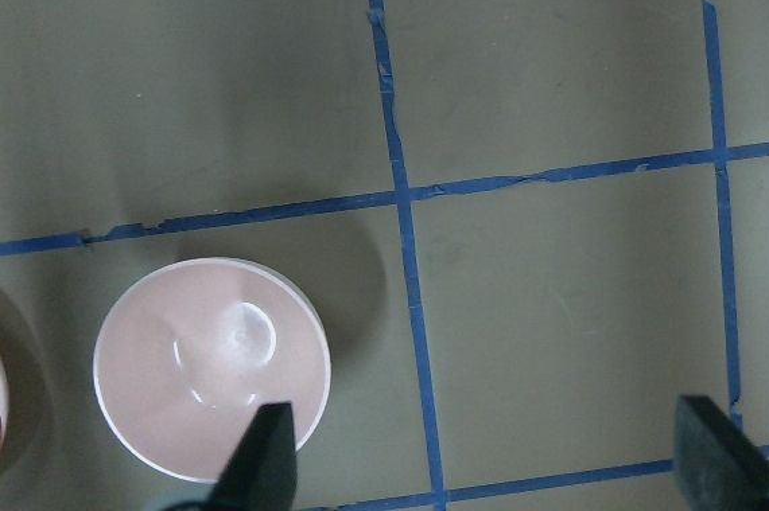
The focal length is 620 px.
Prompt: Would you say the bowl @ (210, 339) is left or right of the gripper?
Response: Left for the bowl @ (210, 339).

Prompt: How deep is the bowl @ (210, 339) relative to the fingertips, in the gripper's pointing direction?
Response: Still 295 mm.

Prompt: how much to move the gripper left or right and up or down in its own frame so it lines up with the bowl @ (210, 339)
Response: You'd move 178 mm left and 81 mm down.

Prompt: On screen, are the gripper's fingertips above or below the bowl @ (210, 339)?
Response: In the camera image, the gripper's fingertips are below the bowl @ (210, 339).

